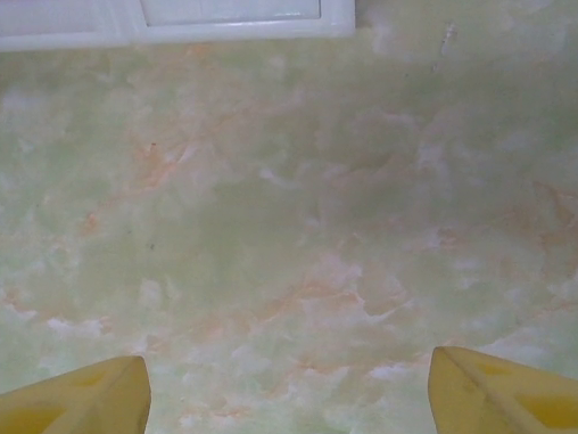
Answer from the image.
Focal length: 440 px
Please tell me the depth of the point at (378, 181) as seen from the camera. Answer in mm.
Answer:
Roughly 217 mm
How far is the point at (556, 276) to the point at (150, 170)? Answer in mm.
Answer:
Roughly 207 mm
Please determine how far apart the point at (378, 181) and the point at (376, 365) are. Answer in mm.
Answer:
Roughly 85 mm
Estimate depth: the point at (556, 276). Answer in mm.
Answer:
Roughly 192 mm
